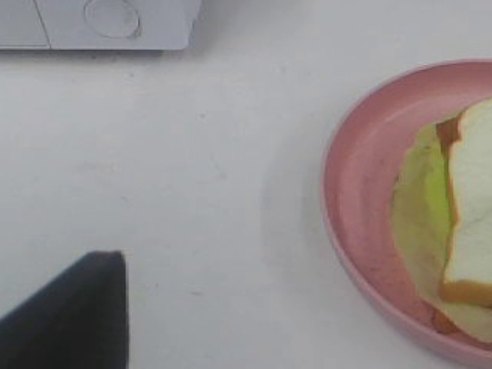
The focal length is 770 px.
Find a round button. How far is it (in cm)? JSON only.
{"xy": [112, 17], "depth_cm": 50.9}
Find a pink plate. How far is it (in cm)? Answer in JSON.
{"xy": [370, 141], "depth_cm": 48.2}
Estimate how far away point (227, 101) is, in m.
0.523
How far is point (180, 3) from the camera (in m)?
0.502
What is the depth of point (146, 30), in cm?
51.7
